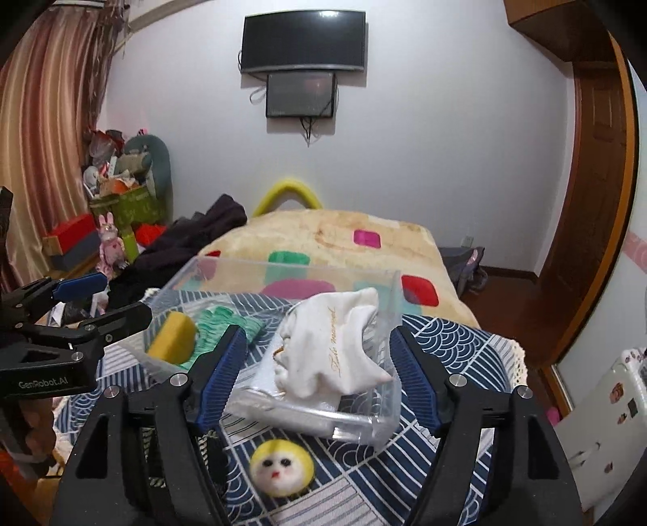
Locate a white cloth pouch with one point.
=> (336, 348)
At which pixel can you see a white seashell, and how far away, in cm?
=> This photo doesn't show any white seashell.
